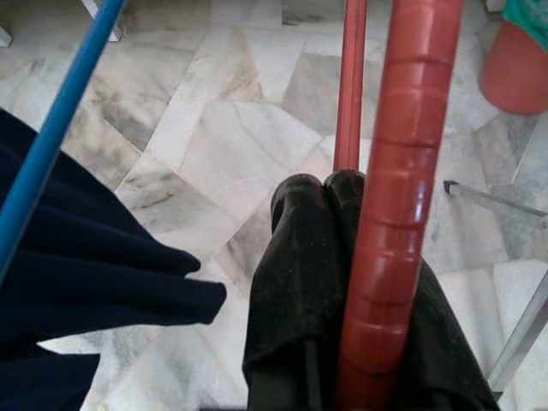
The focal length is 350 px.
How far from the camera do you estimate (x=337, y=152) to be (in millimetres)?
123

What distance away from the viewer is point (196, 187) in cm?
87.9

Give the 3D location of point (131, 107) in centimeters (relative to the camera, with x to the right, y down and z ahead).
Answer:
(-41.3, -27.0, 100.1)

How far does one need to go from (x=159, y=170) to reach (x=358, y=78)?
0.847 meters

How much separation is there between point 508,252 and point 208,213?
2.213ft

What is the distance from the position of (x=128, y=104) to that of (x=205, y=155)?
0.308 metres

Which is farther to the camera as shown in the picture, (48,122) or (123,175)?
(123,175)

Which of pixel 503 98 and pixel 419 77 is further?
pixel 503 98

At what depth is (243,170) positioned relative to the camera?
34.59 inches

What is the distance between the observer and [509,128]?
33.25 inches

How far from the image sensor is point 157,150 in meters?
0.934

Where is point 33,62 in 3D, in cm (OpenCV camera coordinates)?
(-77.9, -44.6, 112.1)

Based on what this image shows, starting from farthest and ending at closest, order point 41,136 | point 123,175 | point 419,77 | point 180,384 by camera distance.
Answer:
point 123,175 → point 180,384 → point 41,136 → point 419,77

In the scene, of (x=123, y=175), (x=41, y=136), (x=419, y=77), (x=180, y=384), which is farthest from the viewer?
(x=123, y=175)

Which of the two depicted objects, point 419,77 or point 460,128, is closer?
point 419,77

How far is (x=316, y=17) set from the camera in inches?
40.12

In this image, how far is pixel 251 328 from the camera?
0.059 metres

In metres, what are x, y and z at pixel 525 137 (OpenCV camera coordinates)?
(0.601, -0.152, 0.832)

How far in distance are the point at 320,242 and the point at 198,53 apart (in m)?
1.104

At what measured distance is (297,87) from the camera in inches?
37.18

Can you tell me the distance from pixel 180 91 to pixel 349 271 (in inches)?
40.66

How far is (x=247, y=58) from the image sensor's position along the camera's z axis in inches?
39.63

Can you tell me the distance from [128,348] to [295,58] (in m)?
0.845
